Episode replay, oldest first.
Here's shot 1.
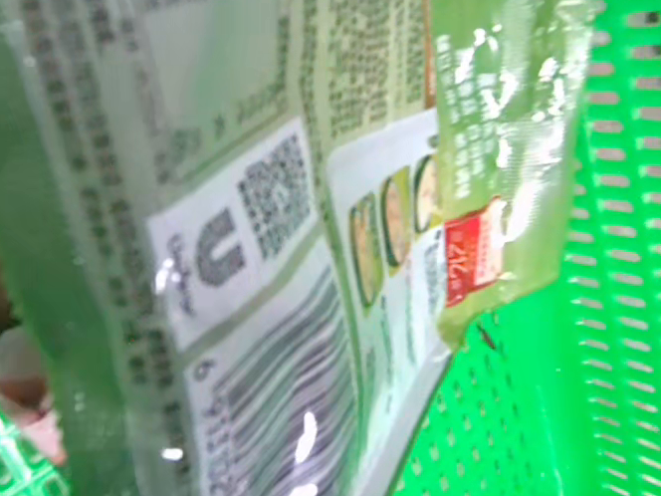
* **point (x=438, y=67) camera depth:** 14.4 centimeters
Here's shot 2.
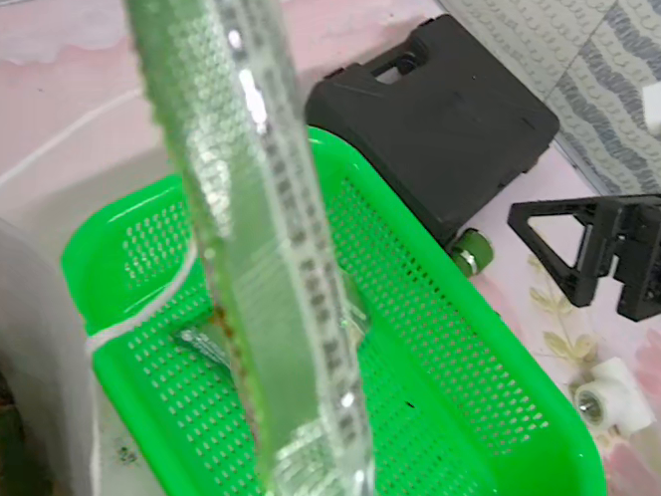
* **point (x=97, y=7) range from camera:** 70.0 centimeters
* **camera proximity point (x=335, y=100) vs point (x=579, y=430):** Point (x=579, y=430)
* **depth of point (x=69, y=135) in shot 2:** 61.7 centimeters
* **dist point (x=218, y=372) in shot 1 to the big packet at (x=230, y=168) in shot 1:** 2.1 centimeters
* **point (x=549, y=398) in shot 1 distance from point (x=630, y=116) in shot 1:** 10.2 centimeters
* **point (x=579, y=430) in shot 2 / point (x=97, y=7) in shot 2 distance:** 59.9 centimeters
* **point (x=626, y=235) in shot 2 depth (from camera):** 40.8 centimeters
